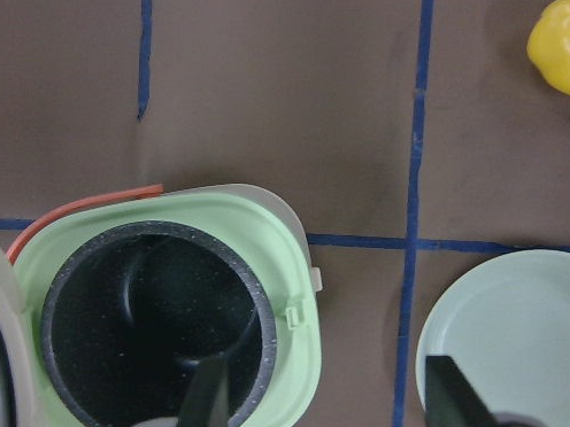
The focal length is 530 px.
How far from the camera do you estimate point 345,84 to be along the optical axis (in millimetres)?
459

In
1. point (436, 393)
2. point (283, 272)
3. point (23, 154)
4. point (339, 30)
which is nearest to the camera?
point (436, 393)

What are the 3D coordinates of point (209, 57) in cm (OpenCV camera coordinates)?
(-6.6, -13.8, 46.4)

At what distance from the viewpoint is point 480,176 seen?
1.517 ft

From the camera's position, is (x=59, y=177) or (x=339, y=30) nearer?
(x=339, y=30)

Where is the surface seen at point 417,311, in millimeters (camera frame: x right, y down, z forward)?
(119, 88, 482)

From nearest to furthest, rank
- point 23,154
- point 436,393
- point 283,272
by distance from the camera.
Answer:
point 436,393 → point 283,272 → point 23,154

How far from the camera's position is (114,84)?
1.547 feet

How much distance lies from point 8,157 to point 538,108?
473mm

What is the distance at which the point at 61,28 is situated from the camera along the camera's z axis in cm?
46.8

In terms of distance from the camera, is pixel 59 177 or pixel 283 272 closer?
pixel 283 272

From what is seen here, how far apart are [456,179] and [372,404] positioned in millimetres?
219

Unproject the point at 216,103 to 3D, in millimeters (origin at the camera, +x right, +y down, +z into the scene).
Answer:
(-61, -98, 469)

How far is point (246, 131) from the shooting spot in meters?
0.470

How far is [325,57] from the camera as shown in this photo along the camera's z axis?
457 millimetres

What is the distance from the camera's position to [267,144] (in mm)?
470

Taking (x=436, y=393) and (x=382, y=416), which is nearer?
(x=436, y=393)

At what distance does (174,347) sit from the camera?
1.407 feet

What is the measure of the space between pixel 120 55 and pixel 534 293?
16.58 inches

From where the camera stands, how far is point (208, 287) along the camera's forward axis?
426 millimetres

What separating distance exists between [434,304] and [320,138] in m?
0.174

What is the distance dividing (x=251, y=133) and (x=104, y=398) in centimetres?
24.2
